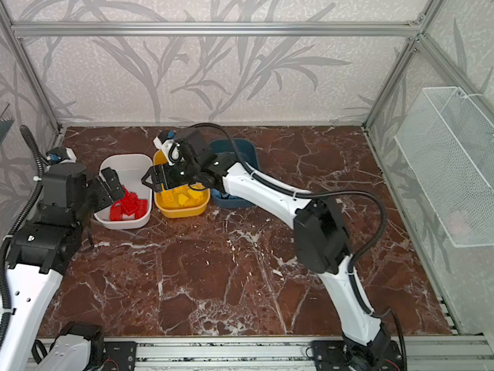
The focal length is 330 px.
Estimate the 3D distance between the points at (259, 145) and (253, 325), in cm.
58.6
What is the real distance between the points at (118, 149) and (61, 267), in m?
0.712
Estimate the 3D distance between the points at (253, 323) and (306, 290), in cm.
16.6
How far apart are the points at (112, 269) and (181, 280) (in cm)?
18.9
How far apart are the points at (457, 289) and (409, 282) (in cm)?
12.2
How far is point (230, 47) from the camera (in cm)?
103.6
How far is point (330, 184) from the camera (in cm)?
106.7
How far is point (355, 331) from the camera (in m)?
0.637
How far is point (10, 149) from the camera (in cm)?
99.2
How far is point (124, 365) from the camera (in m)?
0.746
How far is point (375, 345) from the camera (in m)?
0.639
